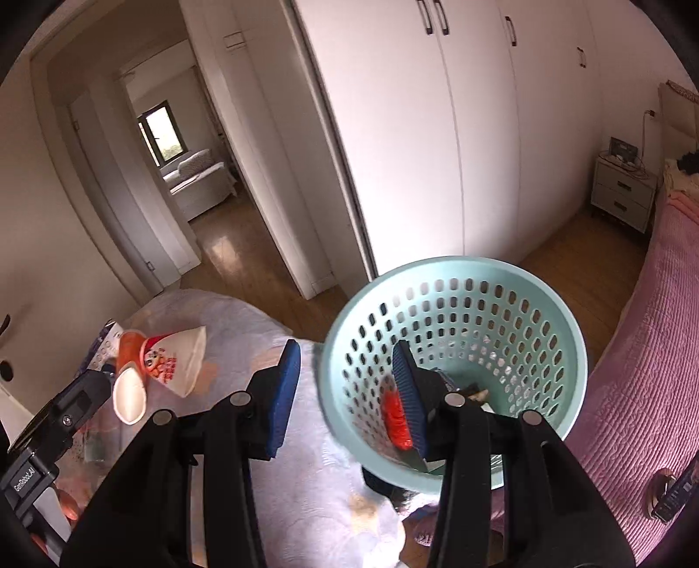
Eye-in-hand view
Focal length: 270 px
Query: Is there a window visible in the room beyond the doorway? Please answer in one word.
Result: Yes
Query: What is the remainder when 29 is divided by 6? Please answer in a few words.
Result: The remainder is five.
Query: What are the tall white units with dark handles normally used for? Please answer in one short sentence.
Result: They are normally used for storing clothes and other household belongings.
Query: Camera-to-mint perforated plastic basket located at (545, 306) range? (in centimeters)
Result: Looks like 25.1 centimetres.
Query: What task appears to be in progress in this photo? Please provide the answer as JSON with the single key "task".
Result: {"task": "placing items into or removing items from a container"}
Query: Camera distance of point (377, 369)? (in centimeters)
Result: Looks like 35.7 centimetres.
